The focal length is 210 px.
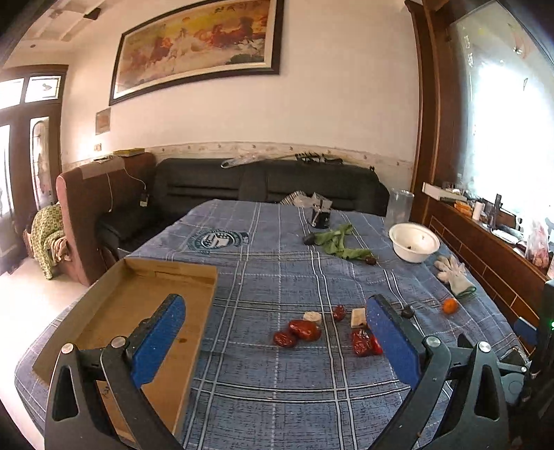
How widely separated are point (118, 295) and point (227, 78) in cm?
174.7

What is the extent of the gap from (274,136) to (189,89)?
2.930 feet

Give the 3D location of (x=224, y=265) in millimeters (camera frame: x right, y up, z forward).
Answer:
(-105, -81, 417)

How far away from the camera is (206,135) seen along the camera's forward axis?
160.9 centimetres

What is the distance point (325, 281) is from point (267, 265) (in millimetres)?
119

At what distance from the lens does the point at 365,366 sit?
0.215 metres

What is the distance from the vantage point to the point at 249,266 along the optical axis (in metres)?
0.421

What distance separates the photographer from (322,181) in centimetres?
140.6

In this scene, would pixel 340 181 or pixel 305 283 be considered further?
pixel 340 181

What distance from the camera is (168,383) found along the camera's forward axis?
16.7 centimetres

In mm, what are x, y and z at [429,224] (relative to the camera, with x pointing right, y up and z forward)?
(908, 14, 1043)

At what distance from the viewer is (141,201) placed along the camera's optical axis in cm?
143.0

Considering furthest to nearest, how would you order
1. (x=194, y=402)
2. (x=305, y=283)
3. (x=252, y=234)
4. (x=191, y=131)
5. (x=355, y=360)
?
(x=191, y=131), (x=252, y=234), (x=305, y=283), (x=355, y=360), (x=194, y=402)

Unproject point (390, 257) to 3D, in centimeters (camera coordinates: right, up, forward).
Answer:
(28.2, -7.9, 47.5)

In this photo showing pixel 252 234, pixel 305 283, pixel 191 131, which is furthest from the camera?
pixel 191 131

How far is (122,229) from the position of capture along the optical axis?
3.720 feet

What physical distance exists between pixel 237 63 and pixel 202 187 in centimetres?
106.9

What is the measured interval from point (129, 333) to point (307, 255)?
1.215 feet

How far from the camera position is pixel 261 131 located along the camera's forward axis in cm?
155.6

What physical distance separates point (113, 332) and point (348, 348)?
333 millimetres

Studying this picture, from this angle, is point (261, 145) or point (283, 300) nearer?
point (283, 300)

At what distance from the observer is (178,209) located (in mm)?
1461

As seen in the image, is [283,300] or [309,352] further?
[283,300]
